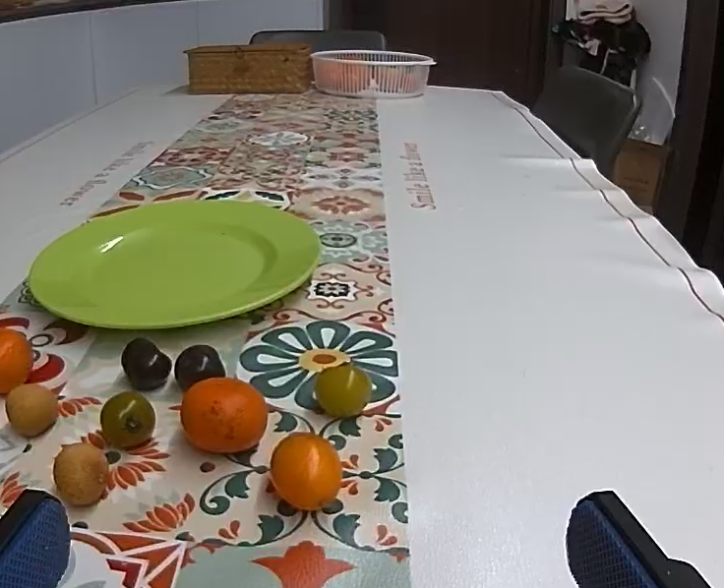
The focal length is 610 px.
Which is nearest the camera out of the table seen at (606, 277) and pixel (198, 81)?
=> table seen at (606, 277)
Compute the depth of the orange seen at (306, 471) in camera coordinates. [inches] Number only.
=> 10
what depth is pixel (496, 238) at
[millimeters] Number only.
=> 537
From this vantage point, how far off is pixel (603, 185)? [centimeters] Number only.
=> 71
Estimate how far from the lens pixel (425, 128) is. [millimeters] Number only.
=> 941
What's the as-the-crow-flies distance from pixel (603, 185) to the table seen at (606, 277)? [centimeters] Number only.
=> 29
